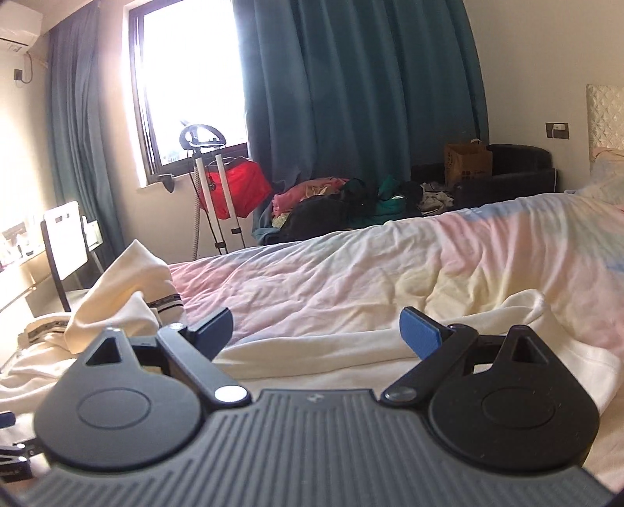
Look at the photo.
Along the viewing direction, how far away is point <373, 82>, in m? 1.492m
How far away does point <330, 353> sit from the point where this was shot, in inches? 13.0in
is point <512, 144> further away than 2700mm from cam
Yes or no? no
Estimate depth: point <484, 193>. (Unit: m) 1.052m
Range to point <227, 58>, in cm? 152.7cm
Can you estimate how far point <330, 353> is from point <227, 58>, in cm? 188.1cm
